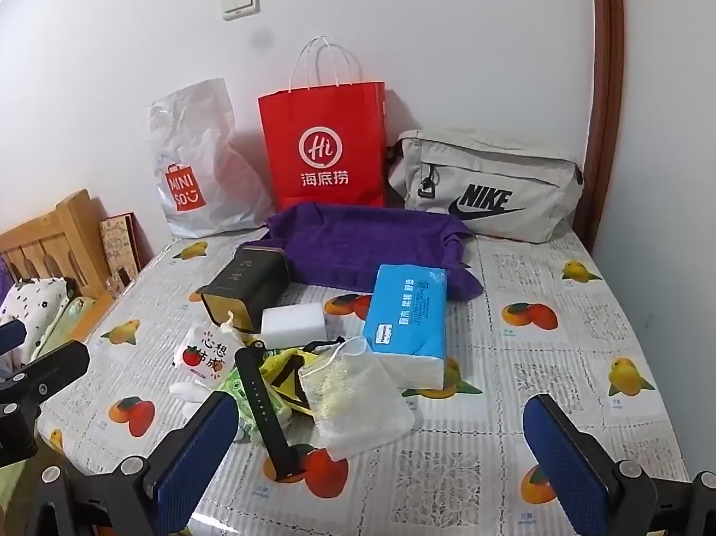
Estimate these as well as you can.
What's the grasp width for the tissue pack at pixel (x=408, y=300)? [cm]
8.5

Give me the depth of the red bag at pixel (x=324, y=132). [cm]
56.9

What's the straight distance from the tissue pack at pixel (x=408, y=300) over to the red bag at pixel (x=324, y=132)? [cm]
39.0

